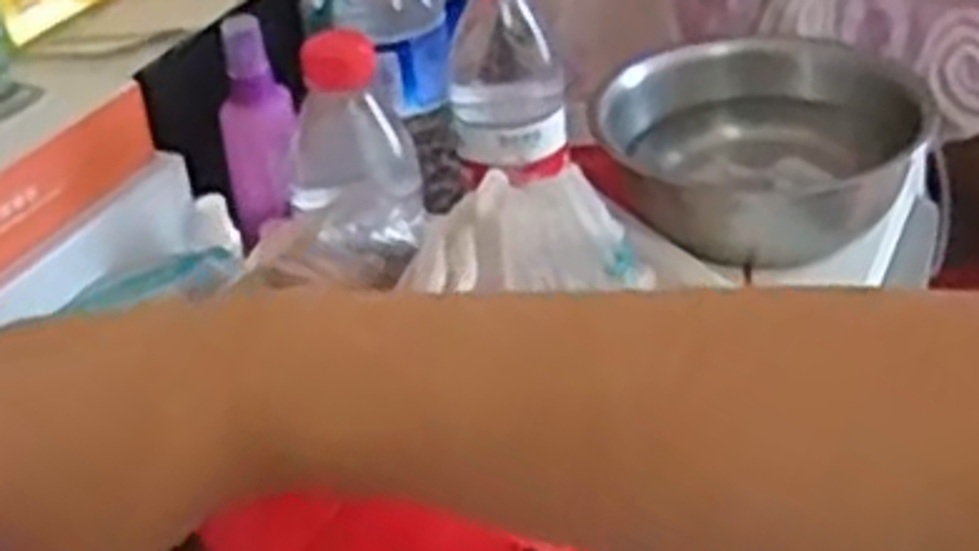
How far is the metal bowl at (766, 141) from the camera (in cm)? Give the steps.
Opposite edges: (594, 136), (934, 136)
Real span ≈ 21.2 cm
Span in pixels = 934 − 594 = 340 px
Focal length ≈ 1420 px
Depth = focal length × real span ÷ span in pixels = 1420 × 21.2 ÷ 340 = 88.5 cm
